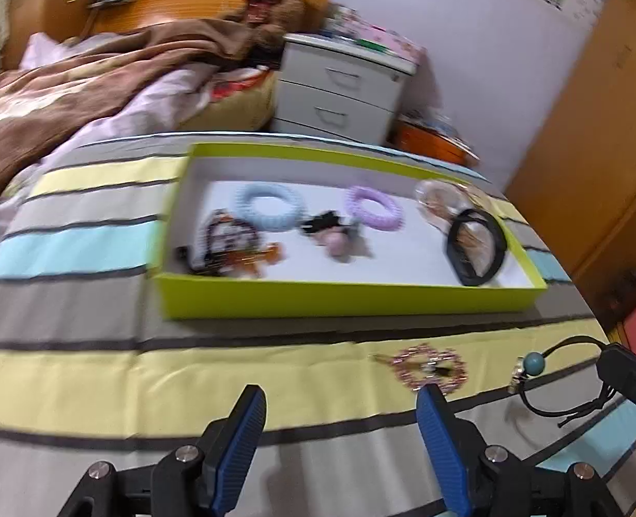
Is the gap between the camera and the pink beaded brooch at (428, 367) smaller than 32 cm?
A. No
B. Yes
B
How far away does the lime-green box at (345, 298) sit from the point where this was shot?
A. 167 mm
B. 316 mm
A
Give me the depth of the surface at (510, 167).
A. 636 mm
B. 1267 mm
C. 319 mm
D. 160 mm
B
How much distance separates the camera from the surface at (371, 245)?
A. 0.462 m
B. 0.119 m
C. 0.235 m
C
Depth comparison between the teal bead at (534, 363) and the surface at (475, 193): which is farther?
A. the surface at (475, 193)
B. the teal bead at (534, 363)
A
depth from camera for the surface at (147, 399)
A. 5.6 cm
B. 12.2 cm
B
